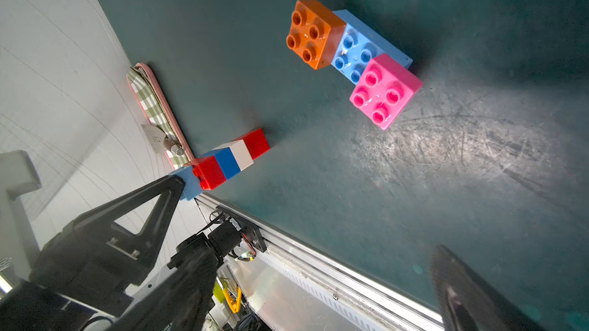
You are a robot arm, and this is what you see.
Q: Looking at this photo, what's the depth of the pink square brick at (385, 88)?
A: 0.135 m.
Q: What about the light blue brick at (363, 45), within 0.3 m of the jaw tips?
A: Yes.
Q: Sideways adjustment for the pink square brick at (385, 88)?
A: 0.042 m right.
